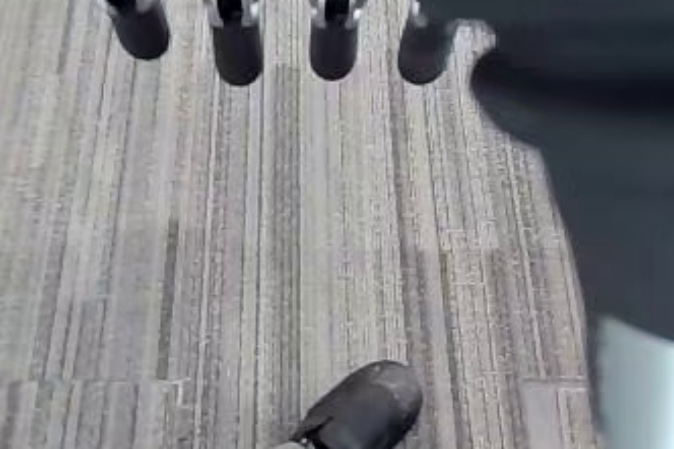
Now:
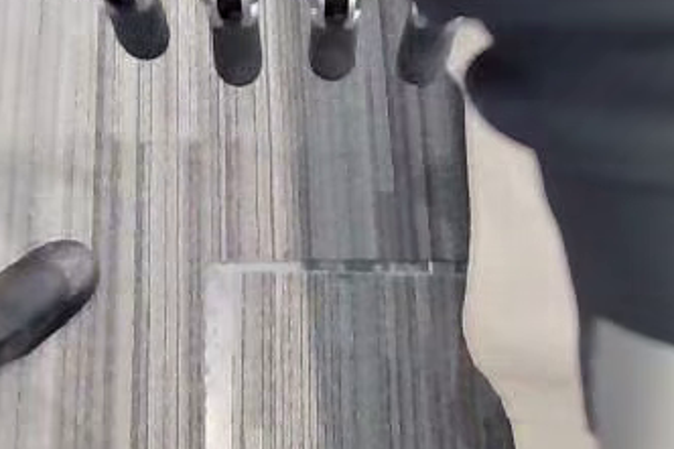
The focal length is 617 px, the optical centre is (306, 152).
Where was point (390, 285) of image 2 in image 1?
out of view
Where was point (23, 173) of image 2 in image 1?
[339, 288]
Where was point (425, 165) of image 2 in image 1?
out of view
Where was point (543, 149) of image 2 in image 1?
on the gripper
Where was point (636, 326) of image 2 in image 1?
on the gripper
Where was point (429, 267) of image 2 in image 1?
out of view
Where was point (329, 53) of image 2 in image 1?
on the gripper
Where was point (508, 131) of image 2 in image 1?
on the gripper
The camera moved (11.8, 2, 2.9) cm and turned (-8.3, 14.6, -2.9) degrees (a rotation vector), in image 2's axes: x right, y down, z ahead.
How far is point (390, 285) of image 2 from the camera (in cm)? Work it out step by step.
Match in image 1: out of view, so can't triangulate
Depth by eye ≈ 56.5 cm
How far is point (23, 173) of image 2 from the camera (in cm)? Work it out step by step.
Match in image 1: (339, 288)
Lens distortion: small
Without the rotation = (339, 288) rotated by (8.3, -14.6, 2.9) degrees = (176, 195)
Parallax in x = 176 - 23 = 153 px
Pixels from centre = 176 - 306 = -130 px
Depth = (focal length · move right - pixels from centre · move ahead) / parallax = (617 · 11.8 - (-130) · 2.9) / 153 = (7280.6 - (-377)) / 153 = 7657.6 / 153 = 50.0 cm
